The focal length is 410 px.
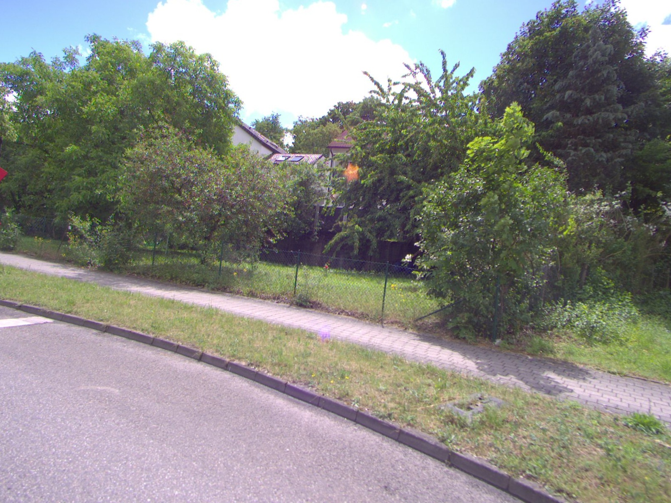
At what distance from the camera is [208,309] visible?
7.61 meters

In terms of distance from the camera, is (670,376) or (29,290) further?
(29,290)

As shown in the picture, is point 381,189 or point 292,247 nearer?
point 381,189

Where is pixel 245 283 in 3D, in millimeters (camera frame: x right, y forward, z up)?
(-2419, 11052, -821)

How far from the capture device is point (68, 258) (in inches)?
516

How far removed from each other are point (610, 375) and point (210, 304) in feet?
24.5

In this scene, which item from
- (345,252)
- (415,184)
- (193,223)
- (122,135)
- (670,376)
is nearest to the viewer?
(670,376)

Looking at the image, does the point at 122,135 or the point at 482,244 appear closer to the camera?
the point at 482,244

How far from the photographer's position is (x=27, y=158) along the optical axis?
21027mm

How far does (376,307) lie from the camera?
31.3 ft

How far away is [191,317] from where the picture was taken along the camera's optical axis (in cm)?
715

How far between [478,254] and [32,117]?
20.7 m

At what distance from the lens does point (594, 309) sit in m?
10.5

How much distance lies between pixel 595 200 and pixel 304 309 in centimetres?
1105

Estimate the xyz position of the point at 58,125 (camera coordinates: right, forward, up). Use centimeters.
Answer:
(-1262, 1855, 552)

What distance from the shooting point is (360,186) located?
2012 cm

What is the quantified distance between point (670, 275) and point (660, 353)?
11.0 m

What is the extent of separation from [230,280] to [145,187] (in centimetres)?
372

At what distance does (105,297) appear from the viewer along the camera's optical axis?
795 cm

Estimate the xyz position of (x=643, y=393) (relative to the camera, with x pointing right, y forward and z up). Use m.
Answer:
(4.27, 5.84, -1.90)

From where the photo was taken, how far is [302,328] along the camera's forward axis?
277 inches

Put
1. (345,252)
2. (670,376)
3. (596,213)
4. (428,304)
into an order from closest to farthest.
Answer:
(670,376)
(428,304)
(596,213)
(345,252)

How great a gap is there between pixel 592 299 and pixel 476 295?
193 inches
